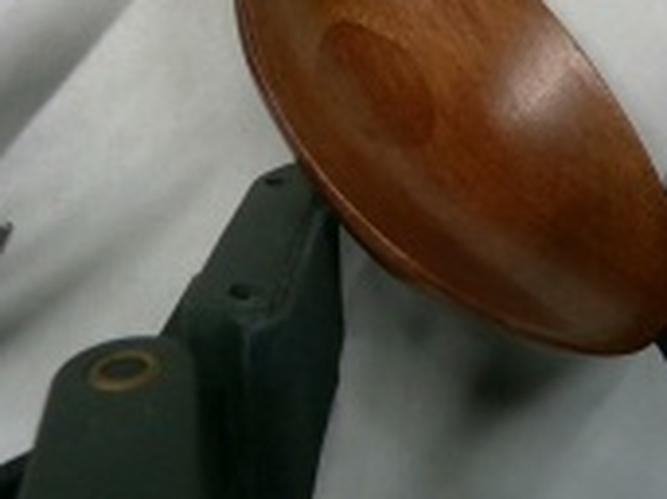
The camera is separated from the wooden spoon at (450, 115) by 8.4 cm.
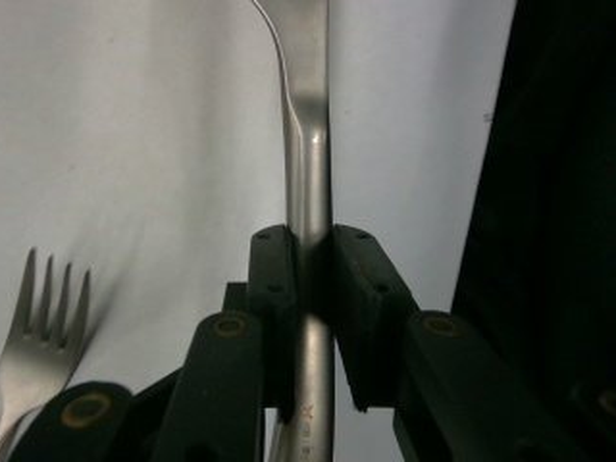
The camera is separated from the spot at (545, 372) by 20.8 cm.
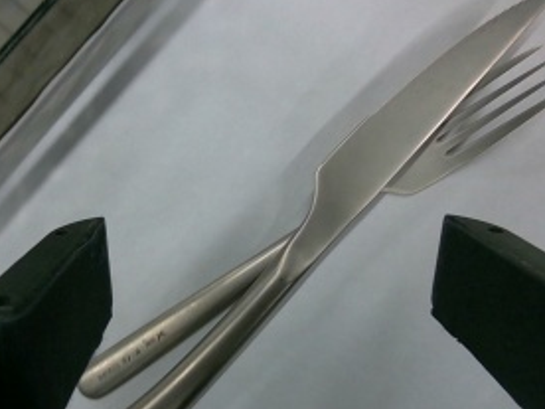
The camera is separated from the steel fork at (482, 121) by 16.4 cm.
